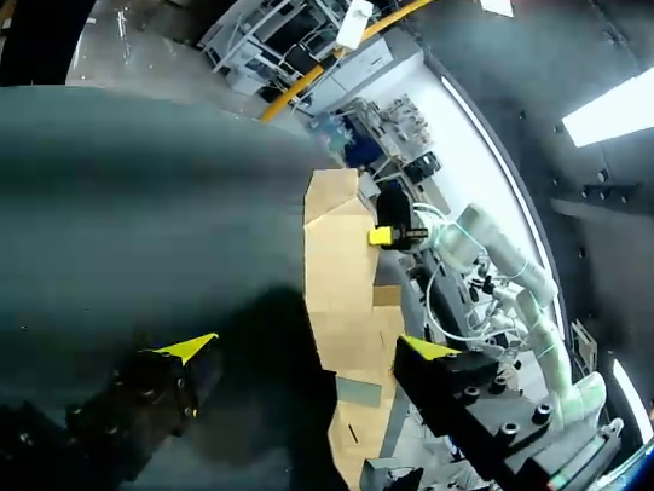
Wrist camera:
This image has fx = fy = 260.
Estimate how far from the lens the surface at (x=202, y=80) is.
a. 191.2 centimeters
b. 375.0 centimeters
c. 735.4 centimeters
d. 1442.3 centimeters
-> a. 191.2 centimeters
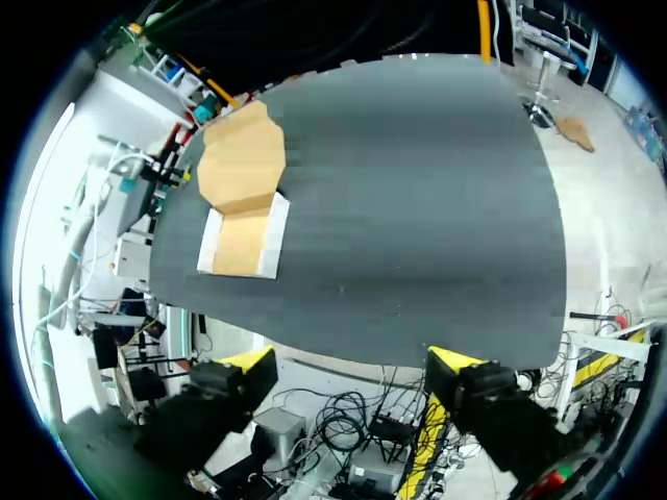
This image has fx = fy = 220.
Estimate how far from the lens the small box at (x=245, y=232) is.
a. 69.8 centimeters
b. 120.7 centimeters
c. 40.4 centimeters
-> c. 40.4 centimeters
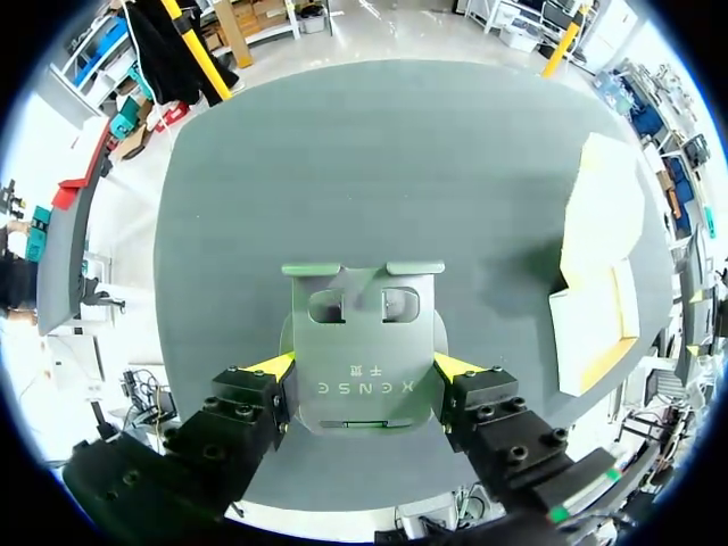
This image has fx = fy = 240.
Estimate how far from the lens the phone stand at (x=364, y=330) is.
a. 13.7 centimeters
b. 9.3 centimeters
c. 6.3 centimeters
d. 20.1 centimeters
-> b. 9.3 centimeters
